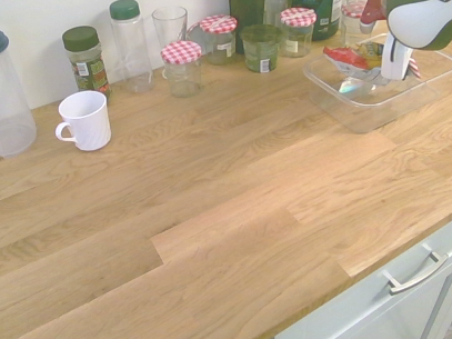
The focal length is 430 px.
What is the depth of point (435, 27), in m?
0.519
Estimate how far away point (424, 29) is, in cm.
53.0
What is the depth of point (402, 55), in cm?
67.1
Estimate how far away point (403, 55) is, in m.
0.671
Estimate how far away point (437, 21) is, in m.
0.514
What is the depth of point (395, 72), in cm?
70.0
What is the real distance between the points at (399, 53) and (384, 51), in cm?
2.2
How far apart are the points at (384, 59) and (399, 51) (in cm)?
2.7
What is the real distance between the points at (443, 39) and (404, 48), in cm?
14.0
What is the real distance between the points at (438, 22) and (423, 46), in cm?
4.3
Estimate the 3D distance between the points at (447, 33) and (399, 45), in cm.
15.3
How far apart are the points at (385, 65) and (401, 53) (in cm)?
3.3
